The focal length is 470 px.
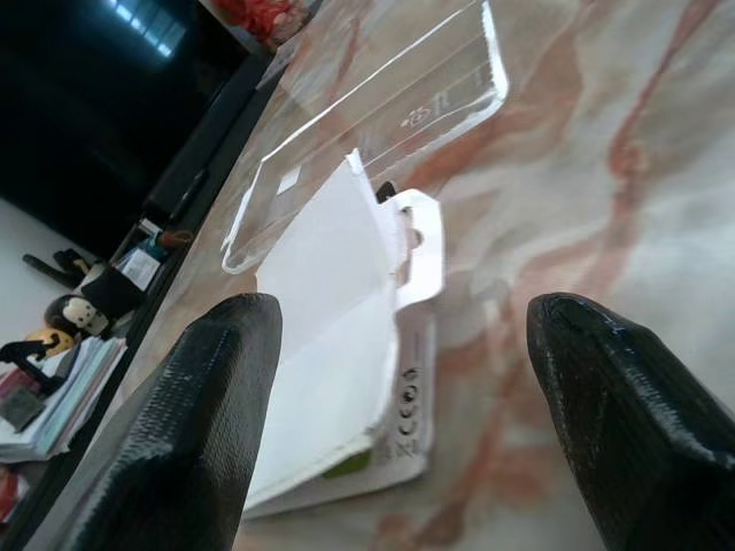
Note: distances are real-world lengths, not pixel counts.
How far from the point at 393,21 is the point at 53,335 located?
104.3 cm

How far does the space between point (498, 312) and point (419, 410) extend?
0.129 ft

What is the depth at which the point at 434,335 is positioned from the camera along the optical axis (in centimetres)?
15.9

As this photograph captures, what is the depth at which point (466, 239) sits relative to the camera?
17.9cm

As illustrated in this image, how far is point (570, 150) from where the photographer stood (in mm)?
170

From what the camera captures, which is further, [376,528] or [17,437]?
[17,437]

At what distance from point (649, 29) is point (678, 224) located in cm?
10.4

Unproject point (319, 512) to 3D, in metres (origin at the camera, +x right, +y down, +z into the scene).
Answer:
(-0.016, 0.077, 0.148)

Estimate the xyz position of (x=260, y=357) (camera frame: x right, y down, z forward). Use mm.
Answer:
(-21, 16, 87)

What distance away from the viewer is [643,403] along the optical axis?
0.201 feet

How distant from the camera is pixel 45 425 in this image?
0.833 meters

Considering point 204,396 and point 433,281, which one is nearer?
point 204,396

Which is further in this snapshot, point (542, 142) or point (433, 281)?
point (542, 142)

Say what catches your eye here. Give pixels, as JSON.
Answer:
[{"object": "white packaging", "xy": [343, 346]}]

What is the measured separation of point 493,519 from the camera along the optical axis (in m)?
0.111

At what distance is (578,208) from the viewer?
15.1cm

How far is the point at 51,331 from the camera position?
1.093m

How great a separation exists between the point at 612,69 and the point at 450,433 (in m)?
0.152
